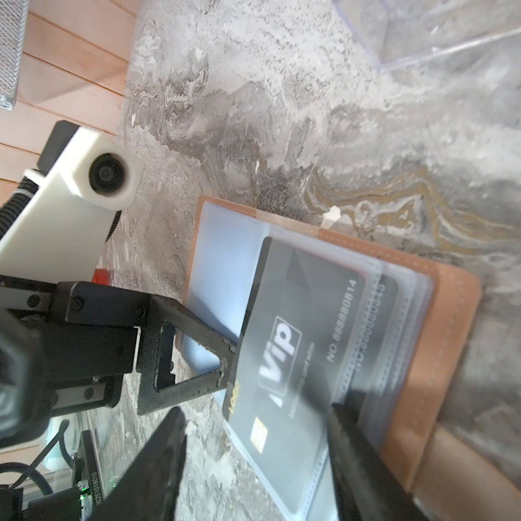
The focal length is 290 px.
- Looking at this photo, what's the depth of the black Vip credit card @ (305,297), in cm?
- 10.6 cm
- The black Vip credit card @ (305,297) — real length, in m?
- 0.084 m
